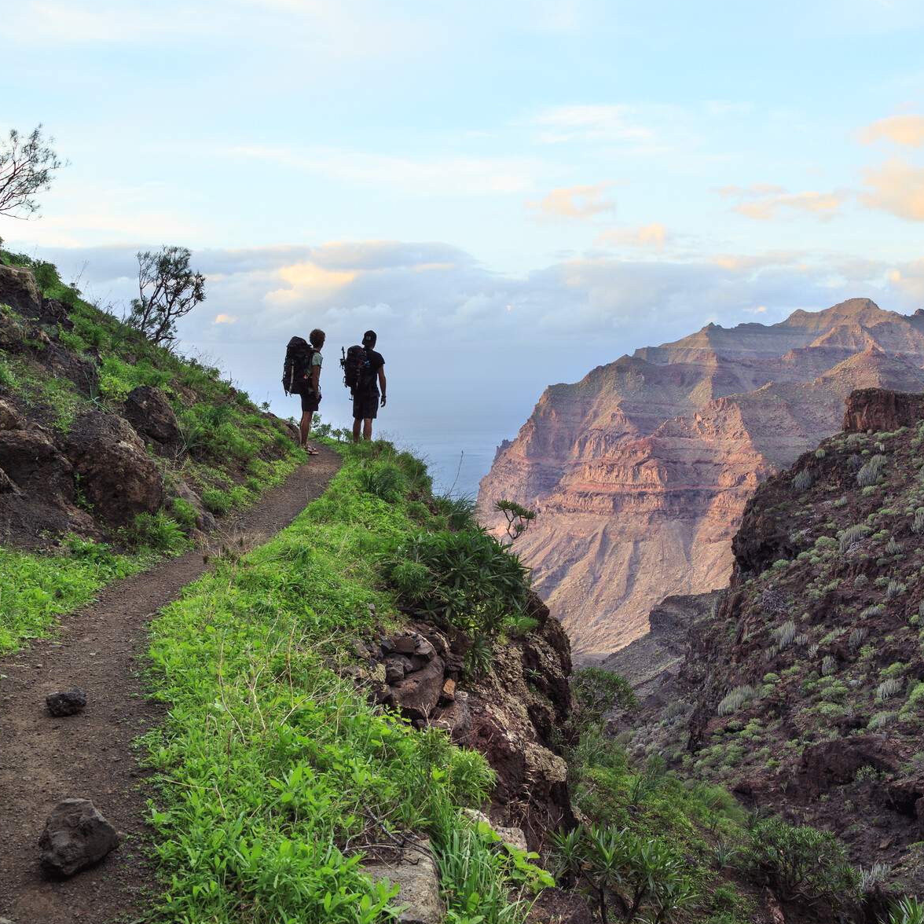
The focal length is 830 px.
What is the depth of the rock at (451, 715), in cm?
573.0
